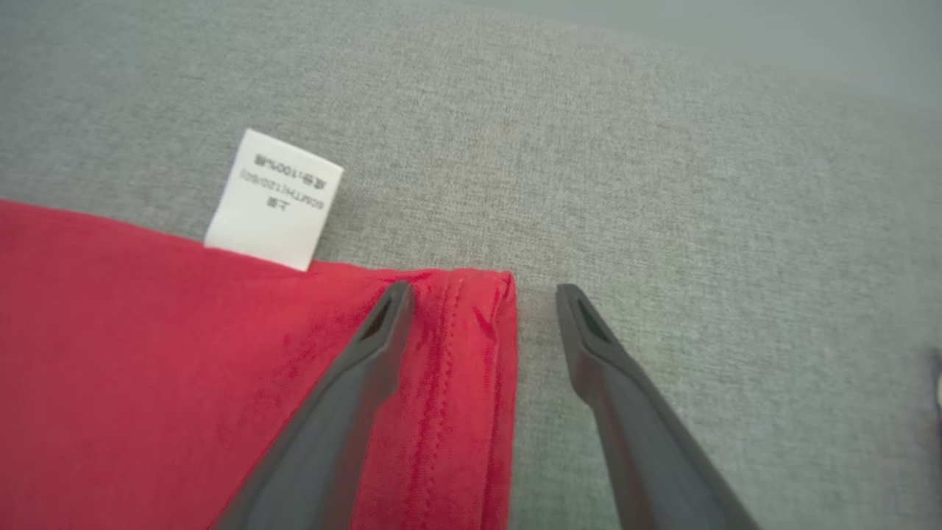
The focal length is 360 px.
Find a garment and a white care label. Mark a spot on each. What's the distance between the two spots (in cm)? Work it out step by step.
Garment: pixel (174, 339), depth ≈ 9.1 cm
White care label: pixel (266, 225), depth ≈ 9.8 cm
Gap across the image ≈ 3.6 cm
Depth gap = 9.8 − 9.1 = 0.7 cm
Straight-line distance = √(gap across the image² + depth gap²) = √(3.6² + 0.7²) = 3.7 cm
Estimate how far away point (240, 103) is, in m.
0.14
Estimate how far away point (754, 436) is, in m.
0.10
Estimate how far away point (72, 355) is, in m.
0.09
